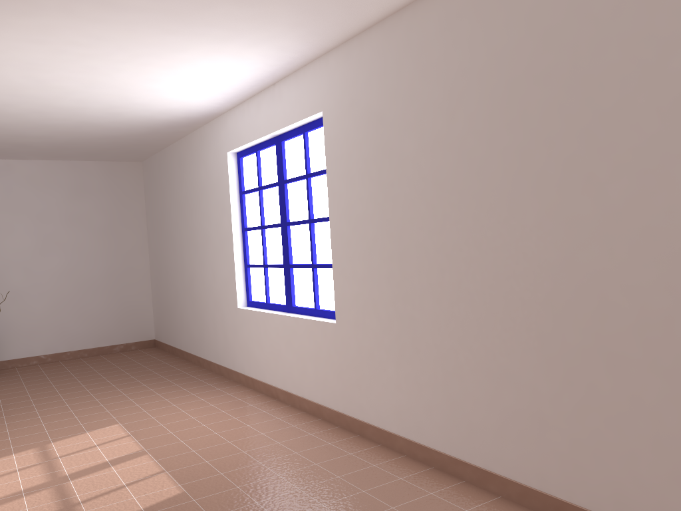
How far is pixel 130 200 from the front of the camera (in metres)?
7.85

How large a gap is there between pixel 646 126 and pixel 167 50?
9.03 feet

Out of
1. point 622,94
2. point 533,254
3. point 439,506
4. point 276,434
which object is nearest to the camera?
point 622,94

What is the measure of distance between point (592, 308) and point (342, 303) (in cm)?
186

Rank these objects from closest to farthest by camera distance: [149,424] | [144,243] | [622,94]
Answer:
1. [622,94]
2. [149,424]
3. [144,243]

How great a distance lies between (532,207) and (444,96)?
2.57 feet

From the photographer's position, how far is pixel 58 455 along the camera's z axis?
12.5 ft

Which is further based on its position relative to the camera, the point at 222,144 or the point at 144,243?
the point at 144,243

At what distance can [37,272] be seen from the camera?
7239 mm

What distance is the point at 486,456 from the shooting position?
114 inches

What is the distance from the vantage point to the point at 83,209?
753 centimetres

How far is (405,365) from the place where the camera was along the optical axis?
338 centimetres

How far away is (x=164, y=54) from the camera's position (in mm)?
3698

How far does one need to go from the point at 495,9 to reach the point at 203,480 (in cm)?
281

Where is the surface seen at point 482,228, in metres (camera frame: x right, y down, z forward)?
(0.68, -0.13, 2.81)

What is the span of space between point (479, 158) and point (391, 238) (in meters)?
0.80

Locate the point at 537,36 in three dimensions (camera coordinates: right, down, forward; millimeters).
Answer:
(826, -918, 2479)

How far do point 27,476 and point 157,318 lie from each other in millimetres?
4407

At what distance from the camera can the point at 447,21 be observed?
2.91 metres

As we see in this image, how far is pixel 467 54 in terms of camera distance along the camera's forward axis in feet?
9.25

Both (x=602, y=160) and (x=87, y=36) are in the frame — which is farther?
(x=87, y=36)

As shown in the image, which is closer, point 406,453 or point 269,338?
point 406,453

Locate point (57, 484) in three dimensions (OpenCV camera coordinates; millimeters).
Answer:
(-1589, 1287, 3313)
